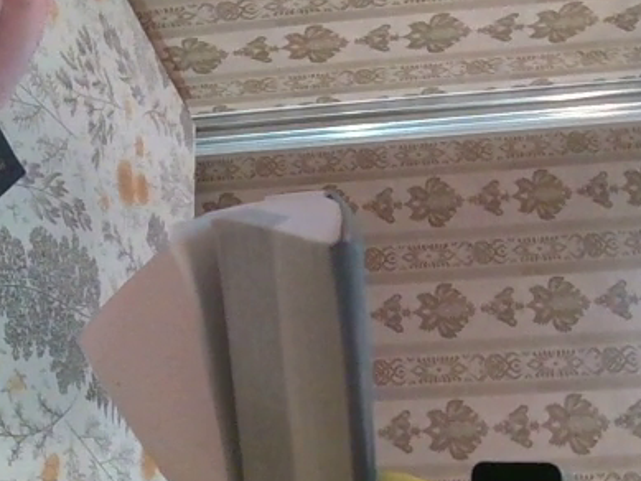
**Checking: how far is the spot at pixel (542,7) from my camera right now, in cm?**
68.2 cm, roughly.

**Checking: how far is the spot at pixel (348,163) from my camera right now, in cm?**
85.4 cm, roughly.

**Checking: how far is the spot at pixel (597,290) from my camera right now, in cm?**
77.5 cm, roughly.

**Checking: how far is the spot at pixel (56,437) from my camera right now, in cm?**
39.1 cm, roughly.

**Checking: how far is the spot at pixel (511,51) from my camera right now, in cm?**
75.5 cm, roughly.

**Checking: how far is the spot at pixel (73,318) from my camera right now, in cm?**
42.8 cm, roughly.

